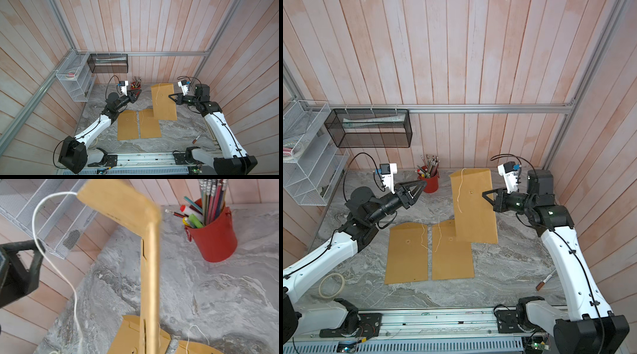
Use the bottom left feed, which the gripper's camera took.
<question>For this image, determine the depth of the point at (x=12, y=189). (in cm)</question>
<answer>66.0 cm</answer>
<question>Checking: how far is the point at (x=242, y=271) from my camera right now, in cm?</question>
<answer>46.6 cm</answer>
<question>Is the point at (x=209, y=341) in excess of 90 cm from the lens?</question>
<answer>No</answer>
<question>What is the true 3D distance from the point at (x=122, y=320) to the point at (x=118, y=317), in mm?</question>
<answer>21 mm</answer>
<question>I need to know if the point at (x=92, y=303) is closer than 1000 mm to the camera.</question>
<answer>Yes</answer>
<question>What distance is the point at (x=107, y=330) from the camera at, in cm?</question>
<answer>62.4 cm</answer>
